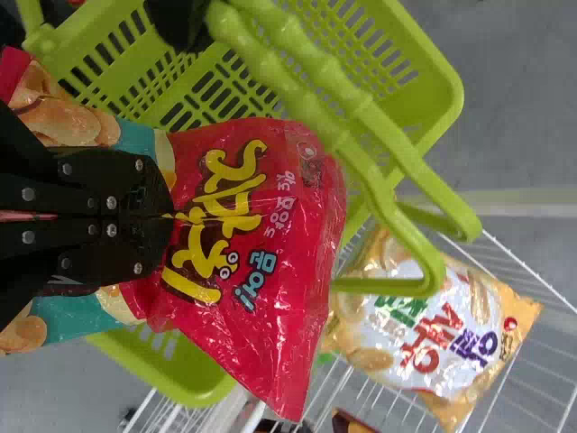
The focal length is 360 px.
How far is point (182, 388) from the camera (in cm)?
26.2
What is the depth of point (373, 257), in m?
0.36
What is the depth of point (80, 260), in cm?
11.8
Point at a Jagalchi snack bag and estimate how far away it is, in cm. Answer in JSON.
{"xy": [262, 207], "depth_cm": 18.0}
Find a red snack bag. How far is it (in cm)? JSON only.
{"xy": [297, 195], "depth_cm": 17.9}
